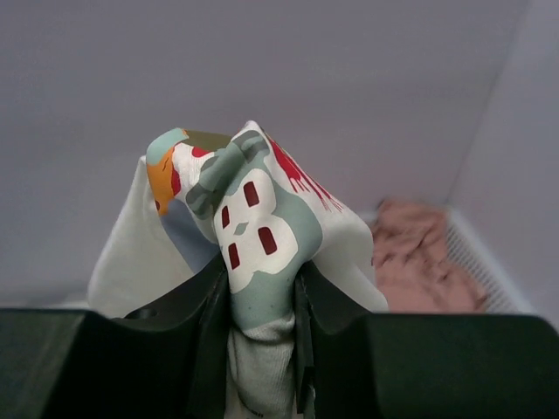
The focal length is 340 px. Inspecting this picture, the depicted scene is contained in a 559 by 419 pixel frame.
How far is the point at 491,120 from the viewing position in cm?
56.4

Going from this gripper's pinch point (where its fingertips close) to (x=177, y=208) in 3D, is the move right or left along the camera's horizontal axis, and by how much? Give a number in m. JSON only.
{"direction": "left", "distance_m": 0.032}

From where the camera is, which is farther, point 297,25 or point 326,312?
point 297,25

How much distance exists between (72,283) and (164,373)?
30.15 inches

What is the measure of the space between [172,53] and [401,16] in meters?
0.303

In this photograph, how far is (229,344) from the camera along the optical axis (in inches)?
4.27

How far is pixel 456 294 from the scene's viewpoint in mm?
585

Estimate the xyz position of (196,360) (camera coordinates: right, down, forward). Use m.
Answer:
(-0.017, 0.029, 0.068)

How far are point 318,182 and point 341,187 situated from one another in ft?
0.161

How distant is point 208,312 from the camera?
0.080m

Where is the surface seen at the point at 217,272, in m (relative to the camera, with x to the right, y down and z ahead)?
(-0.019, 0.018, 0.106)

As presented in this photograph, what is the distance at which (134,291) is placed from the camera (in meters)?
0.184

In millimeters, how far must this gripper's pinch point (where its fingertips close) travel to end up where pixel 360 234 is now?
42

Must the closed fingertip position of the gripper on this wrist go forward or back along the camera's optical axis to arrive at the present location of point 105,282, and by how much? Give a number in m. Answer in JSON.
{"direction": "forward", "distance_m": 0.038}

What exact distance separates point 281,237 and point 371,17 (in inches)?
17.53

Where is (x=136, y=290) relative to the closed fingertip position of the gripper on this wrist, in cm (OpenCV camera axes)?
(-7.1, 2.4, 3.4)

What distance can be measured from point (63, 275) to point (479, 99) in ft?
2.703

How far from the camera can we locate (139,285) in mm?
181

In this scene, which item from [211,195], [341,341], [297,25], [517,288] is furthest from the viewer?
[517,288]

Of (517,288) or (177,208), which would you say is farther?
(517,288)

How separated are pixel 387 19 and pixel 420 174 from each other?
11.48 inches

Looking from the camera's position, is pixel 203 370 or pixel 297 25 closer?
pixel 203 370

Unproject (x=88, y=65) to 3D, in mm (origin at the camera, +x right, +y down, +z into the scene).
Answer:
(-240, -187, 424)

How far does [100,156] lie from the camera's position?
51.1cm

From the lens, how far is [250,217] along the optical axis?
107mm

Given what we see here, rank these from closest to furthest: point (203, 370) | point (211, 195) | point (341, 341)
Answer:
point (341, 341)
point (203, 370)
point (211, 195)

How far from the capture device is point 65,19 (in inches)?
15.41
